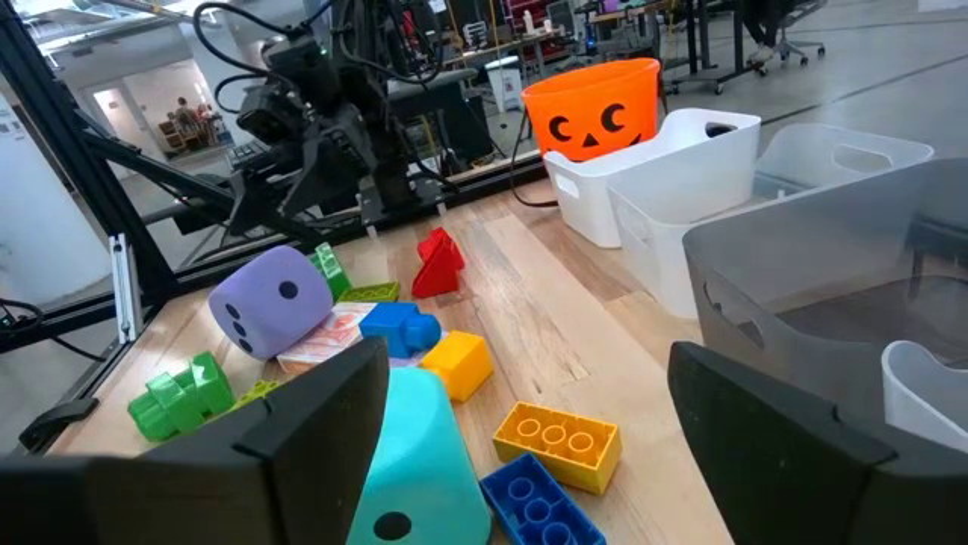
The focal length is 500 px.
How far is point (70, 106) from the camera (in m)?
0.58
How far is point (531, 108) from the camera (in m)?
0.63
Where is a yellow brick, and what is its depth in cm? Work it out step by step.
Location: (459, 358)
Opposite edges: (440, 342), (481, 383)
Size in the image = √((481 - 440)² + (383 - 342)²) = 58 px
Real size ≈ 4.2 cm
Distance = focal length × real size / size in the image = 500 × 4.2 / 58 = 36.2 cm
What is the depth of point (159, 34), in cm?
418.9
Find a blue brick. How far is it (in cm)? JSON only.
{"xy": [539, 515], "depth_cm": 23.4}
